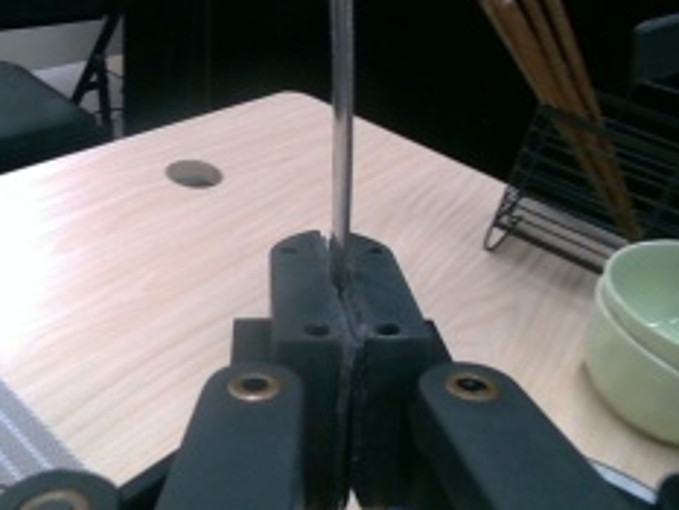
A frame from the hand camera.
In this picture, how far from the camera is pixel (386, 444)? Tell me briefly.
Along the camera's viewing axis, pixel (386, 444) is 70 mm out.
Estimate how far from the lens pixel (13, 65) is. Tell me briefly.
Pixel (13, 65) lies at roughly 1183 mm from the camera.
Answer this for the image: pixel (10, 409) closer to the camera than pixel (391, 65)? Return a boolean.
True
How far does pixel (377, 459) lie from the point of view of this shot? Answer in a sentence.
From where the picture was taken, pixel (377, 459) is about 71 mm away.
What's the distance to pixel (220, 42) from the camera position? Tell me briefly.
The camera is separated from pixel (220, 42) by 1602 mm.
